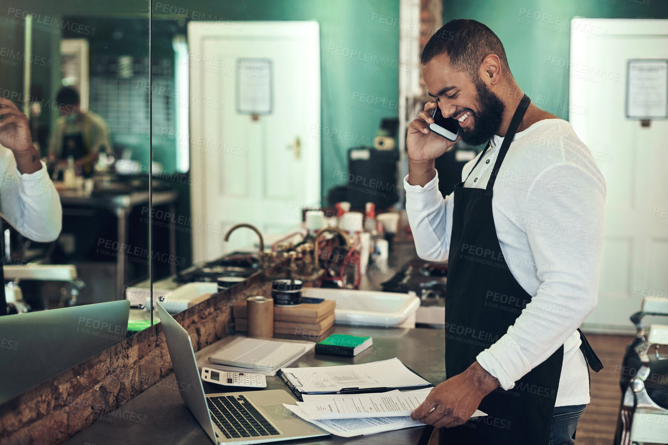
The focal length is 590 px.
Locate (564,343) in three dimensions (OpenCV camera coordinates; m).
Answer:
(0.59, 0.31, 1.50)

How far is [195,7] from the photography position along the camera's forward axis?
213 cm

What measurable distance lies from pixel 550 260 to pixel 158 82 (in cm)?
125

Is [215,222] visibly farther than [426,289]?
No

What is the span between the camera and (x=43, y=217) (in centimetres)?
125

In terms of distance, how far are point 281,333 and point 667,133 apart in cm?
467

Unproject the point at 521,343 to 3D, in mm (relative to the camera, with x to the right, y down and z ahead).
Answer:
(422, 272, 1328)

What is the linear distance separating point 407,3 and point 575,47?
1626 millimetres

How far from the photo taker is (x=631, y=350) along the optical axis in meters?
2.82

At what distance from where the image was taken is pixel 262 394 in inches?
60.2

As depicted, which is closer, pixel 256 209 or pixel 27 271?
pixel 27 271

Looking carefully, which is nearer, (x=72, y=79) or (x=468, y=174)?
(x=72, y=79)

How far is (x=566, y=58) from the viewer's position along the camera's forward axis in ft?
17.8

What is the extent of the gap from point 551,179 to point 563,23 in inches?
187

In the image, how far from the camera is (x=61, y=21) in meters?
1.32

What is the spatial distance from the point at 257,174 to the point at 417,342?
5.34 feet

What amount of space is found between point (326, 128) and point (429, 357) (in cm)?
333

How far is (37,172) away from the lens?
1.22 metres

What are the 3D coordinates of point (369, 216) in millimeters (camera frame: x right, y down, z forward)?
(220, -36, 3672)

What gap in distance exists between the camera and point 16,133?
115cm

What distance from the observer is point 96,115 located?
80.3 inches

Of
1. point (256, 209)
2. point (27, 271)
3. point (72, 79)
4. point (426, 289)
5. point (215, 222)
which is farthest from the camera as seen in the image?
point (256, 209)

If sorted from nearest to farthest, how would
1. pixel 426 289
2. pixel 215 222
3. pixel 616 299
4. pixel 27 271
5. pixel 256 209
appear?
pixel 27 271 → pixel 215 222 → pixel 426 289 → pixel 256 209 → pixel 616 299
